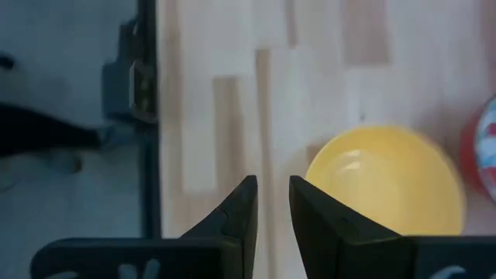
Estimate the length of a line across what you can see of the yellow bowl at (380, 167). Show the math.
Physical size ≈ 11.1 cm
Edges: (328, 142), (464, 212)
Size in pixels = √((464 − 328)² + (212 − 142)²) = 153 px
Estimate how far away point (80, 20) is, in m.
0.836
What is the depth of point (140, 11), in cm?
26.1
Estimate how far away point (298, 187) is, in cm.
9.1
